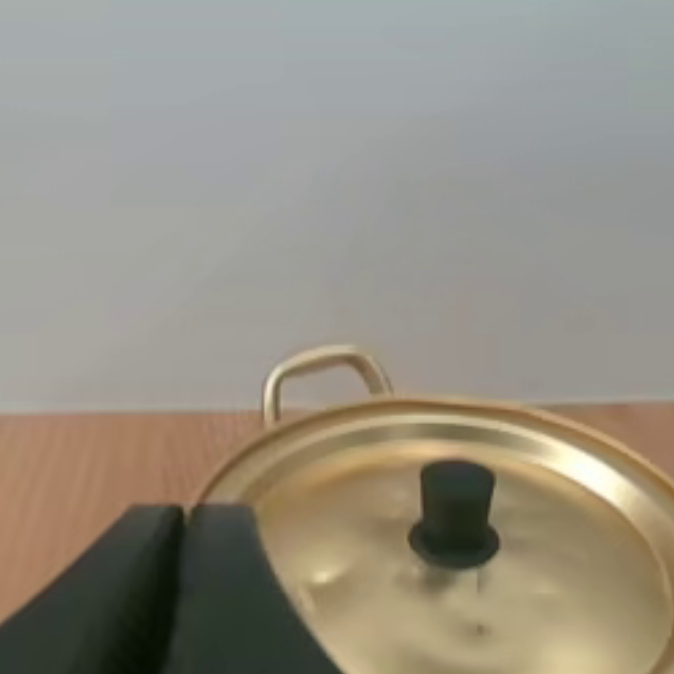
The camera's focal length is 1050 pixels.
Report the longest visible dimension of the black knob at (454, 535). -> 0.032 m
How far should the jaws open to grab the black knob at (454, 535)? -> 0.020 m
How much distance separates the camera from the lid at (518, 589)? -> 0.312 m
